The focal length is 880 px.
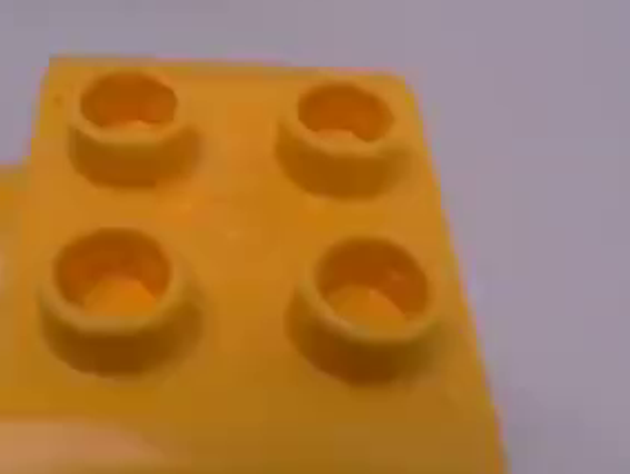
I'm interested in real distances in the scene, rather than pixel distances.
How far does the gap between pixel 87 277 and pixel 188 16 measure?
0.465 feet

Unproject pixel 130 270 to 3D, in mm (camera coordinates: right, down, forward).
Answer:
(-14, 3, 66)

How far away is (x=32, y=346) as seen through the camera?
0.197ft

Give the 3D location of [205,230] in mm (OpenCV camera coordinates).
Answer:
(-9, -1, 69)

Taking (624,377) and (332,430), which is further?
(624,377)

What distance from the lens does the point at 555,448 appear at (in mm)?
135

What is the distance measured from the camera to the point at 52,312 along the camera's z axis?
59 mm

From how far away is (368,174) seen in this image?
7.4cm

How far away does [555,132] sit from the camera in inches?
6.86

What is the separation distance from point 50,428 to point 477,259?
0.109 m

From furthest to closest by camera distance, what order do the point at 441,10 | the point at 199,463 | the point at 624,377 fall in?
the point at 441,10 → the point at 624,377 → the point at 199,463

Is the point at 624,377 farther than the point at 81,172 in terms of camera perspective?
Yes

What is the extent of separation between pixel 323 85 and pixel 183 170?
16mm

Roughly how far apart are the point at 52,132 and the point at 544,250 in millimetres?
104

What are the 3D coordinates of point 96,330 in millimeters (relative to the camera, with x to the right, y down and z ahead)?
(-15, 6, 59)

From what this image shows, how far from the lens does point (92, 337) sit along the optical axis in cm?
5.9

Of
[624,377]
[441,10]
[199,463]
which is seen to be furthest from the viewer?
[441,10]

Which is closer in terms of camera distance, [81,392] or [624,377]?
[81,392]

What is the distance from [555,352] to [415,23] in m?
0.083

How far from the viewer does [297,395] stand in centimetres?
6.1

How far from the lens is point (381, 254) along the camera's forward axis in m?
0.069

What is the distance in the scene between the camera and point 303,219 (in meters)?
0.072
